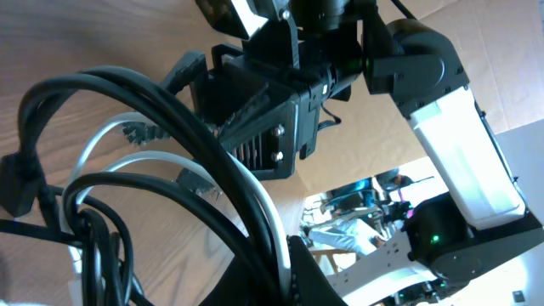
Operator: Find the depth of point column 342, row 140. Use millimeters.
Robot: Around 954 millimeters.
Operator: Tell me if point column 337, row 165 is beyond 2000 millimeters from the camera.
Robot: No.
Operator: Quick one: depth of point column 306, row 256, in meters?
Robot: Around 0.076 meters.
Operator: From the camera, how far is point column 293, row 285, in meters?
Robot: Around 0.067 meters.
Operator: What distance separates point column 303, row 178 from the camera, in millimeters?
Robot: Around 1052 millimeters.
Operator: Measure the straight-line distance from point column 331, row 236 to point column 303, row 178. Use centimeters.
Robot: Around 122.7 centimeters.
